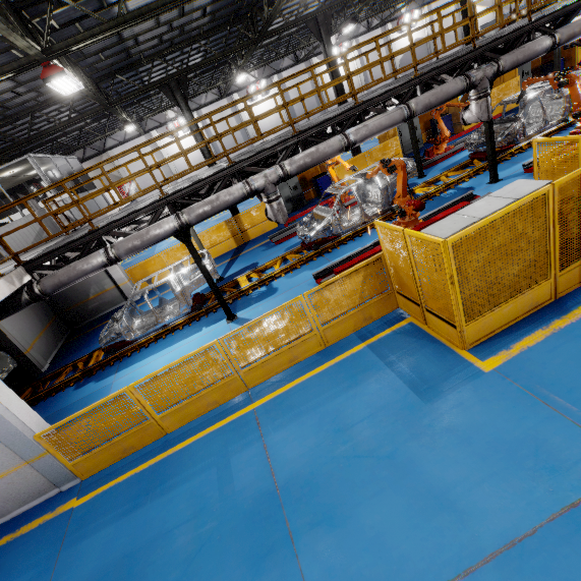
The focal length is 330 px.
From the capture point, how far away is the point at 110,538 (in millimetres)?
5439

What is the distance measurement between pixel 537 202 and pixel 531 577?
4.94 m

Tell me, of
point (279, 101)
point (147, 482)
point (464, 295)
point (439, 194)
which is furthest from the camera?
point (279, 101)

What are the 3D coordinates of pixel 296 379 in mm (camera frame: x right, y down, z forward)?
(120, 1910, 7022)

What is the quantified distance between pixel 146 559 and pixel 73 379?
8.11m

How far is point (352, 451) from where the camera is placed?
5.17 meters

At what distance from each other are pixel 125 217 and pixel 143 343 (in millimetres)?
4803

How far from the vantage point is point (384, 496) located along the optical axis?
445 centimetres

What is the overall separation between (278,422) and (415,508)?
2.72 metres

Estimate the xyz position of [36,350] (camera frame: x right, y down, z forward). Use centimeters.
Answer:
(-1045, 247, 1307)

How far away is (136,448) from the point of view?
6996 millimetres

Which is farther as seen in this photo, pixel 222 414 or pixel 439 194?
pixel 439 194

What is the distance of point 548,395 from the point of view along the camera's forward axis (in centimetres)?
478

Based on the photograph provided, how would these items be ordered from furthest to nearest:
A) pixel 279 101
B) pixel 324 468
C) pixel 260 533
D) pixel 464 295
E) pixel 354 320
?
pixel 279 101 → pixel 354 320 → pixel 464 295 → pixel 324 468 → pixel 260 533

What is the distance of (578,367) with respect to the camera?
496 centimetres

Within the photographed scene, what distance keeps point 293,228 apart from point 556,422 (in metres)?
11.8

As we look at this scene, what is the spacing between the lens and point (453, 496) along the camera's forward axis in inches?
164

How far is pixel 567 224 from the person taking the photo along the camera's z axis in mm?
5656

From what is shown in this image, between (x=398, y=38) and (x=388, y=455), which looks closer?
(x=388, y=455)

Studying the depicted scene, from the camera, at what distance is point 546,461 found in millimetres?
4118

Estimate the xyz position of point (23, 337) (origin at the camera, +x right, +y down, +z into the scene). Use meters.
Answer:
(-10.72, 1.88, 12.78)

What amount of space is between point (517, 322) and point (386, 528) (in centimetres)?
430

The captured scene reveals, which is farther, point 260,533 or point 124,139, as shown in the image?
point 124,139
